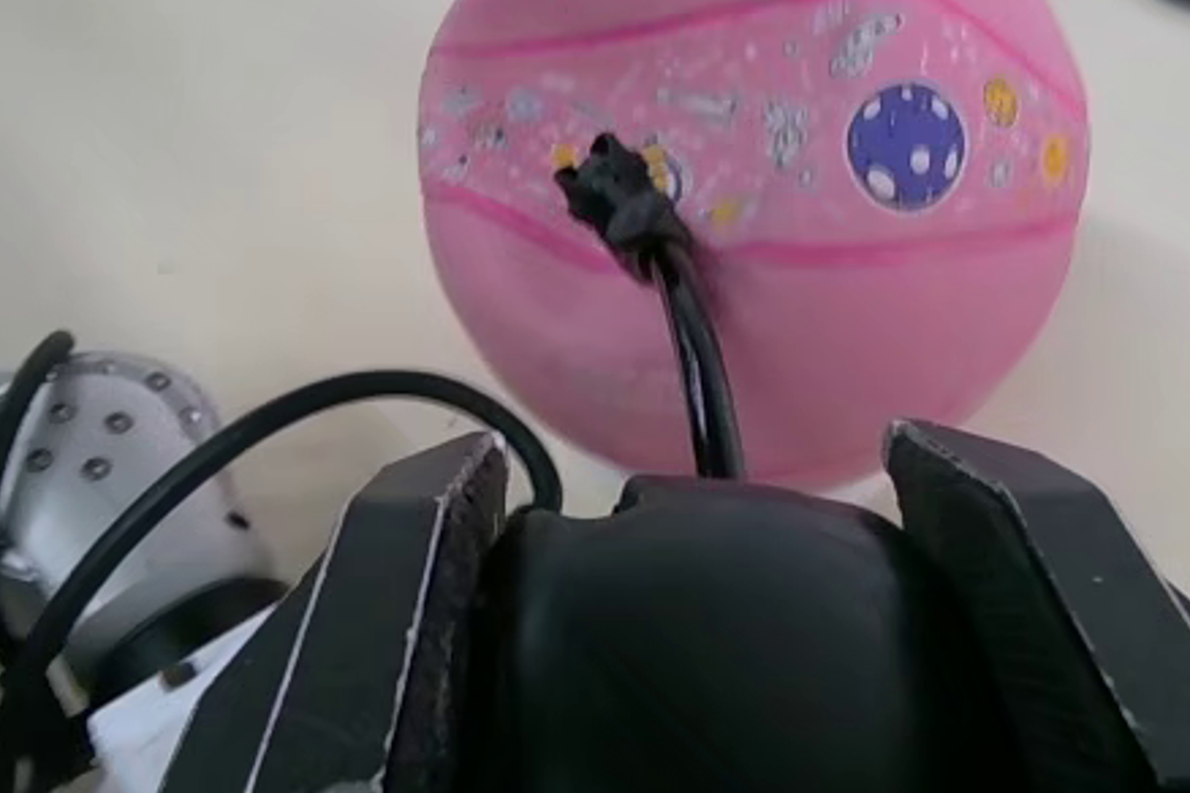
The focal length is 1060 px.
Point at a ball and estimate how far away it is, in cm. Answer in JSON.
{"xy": [838, 63], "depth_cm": 22.1}
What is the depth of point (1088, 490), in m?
0.073
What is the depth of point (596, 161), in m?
0.218
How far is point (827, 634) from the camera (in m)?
0.072
